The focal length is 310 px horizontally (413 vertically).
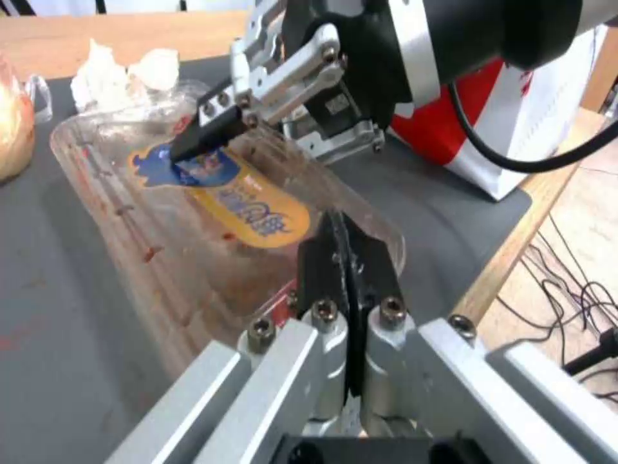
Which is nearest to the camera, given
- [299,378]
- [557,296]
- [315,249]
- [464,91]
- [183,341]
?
[299,378]

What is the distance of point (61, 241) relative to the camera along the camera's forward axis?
0.182 meters

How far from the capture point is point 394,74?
0.446 feet

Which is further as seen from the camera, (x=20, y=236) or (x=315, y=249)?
(x=20, y=236)

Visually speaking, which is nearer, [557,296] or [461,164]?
[461,164]

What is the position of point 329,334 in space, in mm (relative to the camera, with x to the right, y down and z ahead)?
(6, 22, 91)

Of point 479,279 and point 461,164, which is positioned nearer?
point 479,279

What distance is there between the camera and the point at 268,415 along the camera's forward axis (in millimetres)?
64

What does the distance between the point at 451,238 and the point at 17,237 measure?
0.278 meters

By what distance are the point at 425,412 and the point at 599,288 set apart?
1737mm

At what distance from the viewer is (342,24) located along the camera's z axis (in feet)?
0.430

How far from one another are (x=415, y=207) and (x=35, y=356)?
241mm

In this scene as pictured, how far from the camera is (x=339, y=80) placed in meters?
0.142

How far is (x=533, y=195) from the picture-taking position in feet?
0.953

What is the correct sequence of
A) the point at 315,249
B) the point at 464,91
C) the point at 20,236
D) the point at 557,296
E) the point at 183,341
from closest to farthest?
1. the point at 315,249
2. the point at 183,341
3. the point at 20,236
4. the point at 464,91
5. the point at 557,296

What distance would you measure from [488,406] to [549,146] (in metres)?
0.313

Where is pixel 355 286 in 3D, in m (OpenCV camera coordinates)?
(0.016, 0.014, 0.107)

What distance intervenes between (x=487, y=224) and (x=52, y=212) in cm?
30.9

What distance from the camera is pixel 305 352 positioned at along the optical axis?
7.8 cm

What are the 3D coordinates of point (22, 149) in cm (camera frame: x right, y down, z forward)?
(-19.8, -4.4, 21.4)

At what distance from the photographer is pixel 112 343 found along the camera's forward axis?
0.145 meters

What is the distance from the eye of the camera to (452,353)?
0.073 m

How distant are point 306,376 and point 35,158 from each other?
0.265 metres
